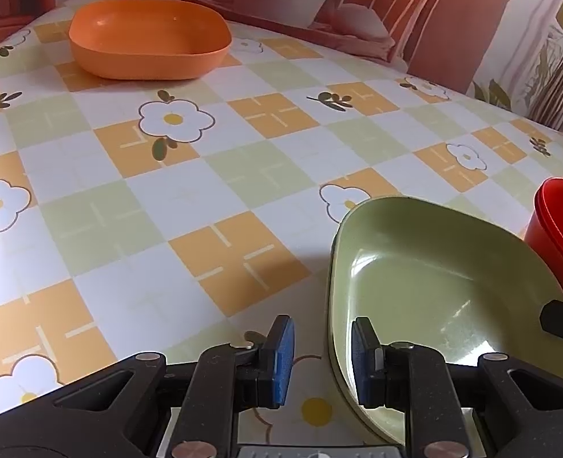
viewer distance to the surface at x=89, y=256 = 20.3 centimetres
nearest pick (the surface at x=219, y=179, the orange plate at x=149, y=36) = the surface at x=219, y=179
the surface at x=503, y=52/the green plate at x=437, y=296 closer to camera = the green plate at x=437, y=296
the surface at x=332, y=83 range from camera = 40.3 centimetres
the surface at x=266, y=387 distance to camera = 9.6 centimetres
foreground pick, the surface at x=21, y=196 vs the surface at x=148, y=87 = the surface at x=21, y=196
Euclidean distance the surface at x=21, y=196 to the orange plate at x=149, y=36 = 23.4 centimetres
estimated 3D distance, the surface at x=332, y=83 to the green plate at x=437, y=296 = 26.4 centimetres
